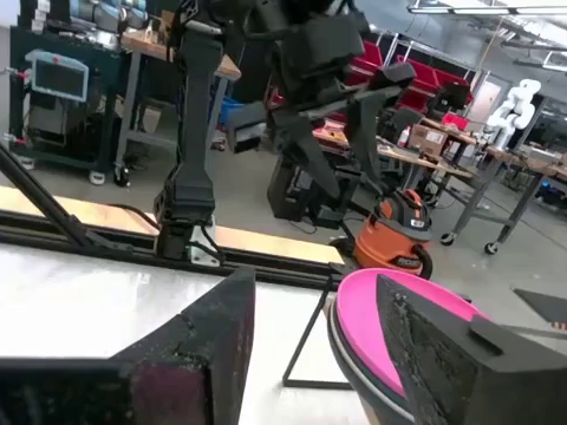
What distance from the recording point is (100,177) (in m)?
2.580

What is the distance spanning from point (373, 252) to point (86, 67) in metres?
2.058

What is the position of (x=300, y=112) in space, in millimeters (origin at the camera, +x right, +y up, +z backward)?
(15, 86, -331)

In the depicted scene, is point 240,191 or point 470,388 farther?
point 240,191

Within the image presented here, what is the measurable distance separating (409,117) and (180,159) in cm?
337.9

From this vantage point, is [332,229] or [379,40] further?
[379,40]

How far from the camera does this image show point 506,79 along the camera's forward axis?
491.0 cm

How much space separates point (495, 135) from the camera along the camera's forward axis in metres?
3.164

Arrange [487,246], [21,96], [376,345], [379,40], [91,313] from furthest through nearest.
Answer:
[379,40] → [487,246] → [21,96] → [91,313] → [376,345]

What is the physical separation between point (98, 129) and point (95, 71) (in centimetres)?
51.2

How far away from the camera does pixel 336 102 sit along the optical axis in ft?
1.142

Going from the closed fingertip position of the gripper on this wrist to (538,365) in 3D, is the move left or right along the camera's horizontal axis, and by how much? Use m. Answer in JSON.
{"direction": "right", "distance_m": 0.030}

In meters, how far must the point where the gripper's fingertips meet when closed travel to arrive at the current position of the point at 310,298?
0.595

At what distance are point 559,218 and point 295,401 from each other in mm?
6746

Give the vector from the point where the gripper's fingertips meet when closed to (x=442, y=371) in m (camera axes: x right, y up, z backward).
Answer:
(0.022, -0.010, 0.039)

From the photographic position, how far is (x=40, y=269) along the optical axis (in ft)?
1.749

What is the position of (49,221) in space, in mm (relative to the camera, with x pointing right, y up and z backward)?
(-383, -14, -609)

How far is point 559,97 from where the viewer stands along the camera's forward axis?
4.846 metres

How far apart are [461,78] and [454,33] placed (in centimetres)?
56.5

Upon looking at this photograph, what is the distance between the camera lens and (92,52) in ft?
7.296

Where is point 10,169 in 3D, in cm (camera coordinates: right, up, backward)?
(-37.8, 6.0, -51.2)

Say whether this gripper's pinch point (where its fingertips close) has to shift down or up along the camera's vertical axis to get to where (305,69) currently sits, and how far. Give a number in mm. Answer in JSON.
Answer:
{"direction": "up", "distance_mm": 139}

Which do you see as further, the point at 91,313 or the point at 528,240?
the point at 528,240

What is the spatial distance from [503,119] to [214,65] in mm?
3151

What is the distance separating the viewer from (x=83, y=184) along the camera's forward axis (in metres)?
2.481

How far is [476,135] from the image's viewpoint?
11.494ft

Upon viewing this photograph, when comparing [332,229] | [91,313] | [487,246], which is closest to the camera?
[91,313]
